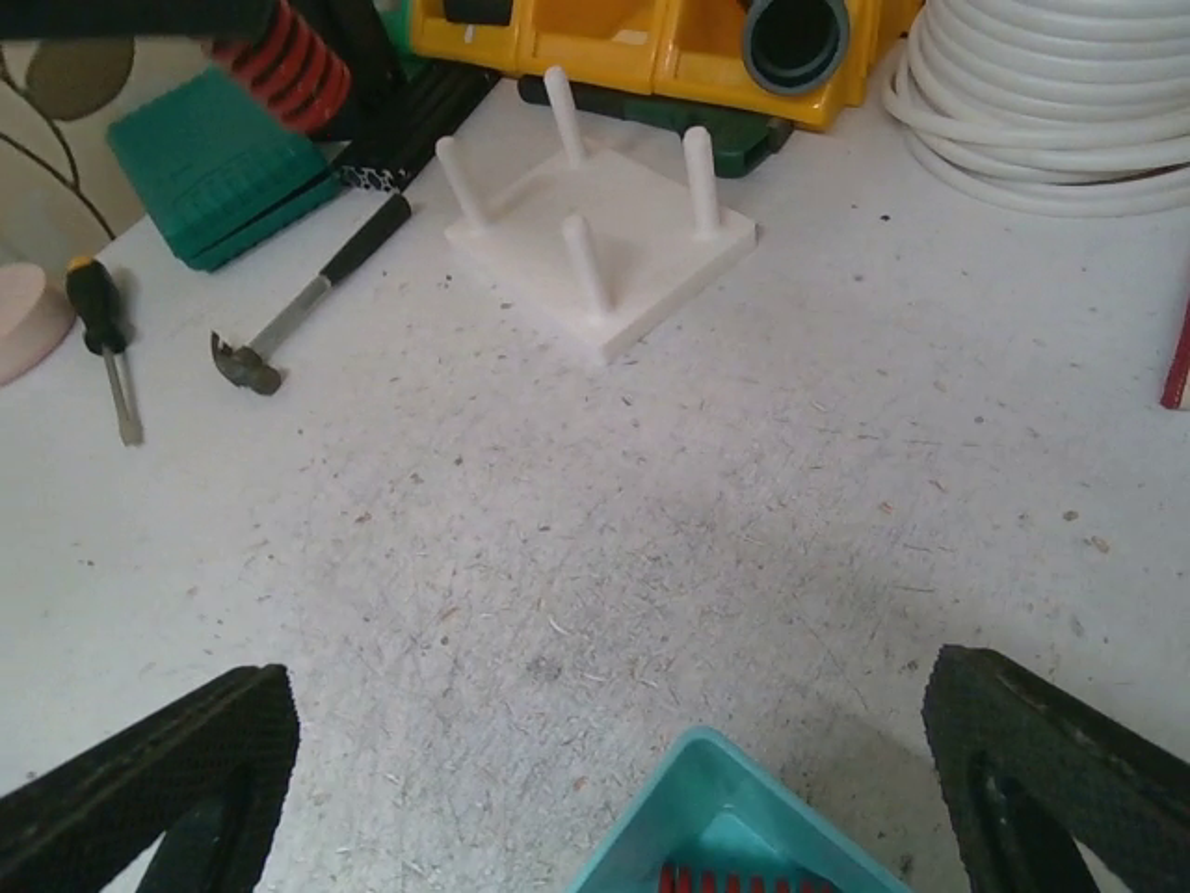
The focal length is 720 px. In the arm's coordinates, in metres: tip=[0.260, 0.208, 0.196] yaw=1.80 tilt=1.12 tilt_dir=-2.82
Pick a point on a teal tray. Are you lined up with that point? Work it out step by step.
Teal tray: pixel (709, 813)
Spot straight below the gripper: (705, 863)
Gap right in the picture ≈ 0.002 m
Gap up in the picture ≈ 0.015 m
Picture right, in the arm's axes = (cos(yaw), sin(yaw)) = (cos(1.80), sin(1.80)) = (-0.227, 0.974)
Picture up, in the arm's axes = (-sin(yaw), cos(yaw)) = (-0.974, -0.227)
Move = gap right · picture right + gap up · picture up = 0.002 · (-0.227, 0.974) + 0.015 · (-0.974, -0.227) = (-0.015, -0.001) m
New position = tip + move = (0.260, 0.208) + (-0.015, -0.001) = (0.245, 0.207) m
Length of the move = √((-0.015)² + (-0.001)²) = 0.015 m
Lined up (within 0.02 m)? 0.015 < 0.02, so yes
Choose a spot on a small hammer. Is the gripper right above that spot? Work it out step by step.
Small hammer: pixel (246, 367)
Spot straight below the gripper: (705, 863)
Gap right in the picture ≈ -0.246 m
Gap up in the picture ≈ 0.256 m
Picture right, in the arm's axes = (cos(yaw), sin(yaw)) = (cos(1.80), sin(1.80)) = (-0.227, 0.974)
Picture up, in the arm's axes = (-sin(yaw), cos(yaw)) = (-0.974, -0.227)
Move = gap right · picture right + gap up · picture up = -0.246 · (-0.227, 0.974) + 0.256 · (-0.974, -0.227) = (-0.194, -0.298) m
New position = tip + move = (0.260, 0.208) + (-0.194, -0.298) = (0.066, -0.090) m
Length of the move = √((-0.194)² + (-0.298)²) = 0.356 m
Lined up (within 0.02 m)? 0.356 ≥ 0.02, so no
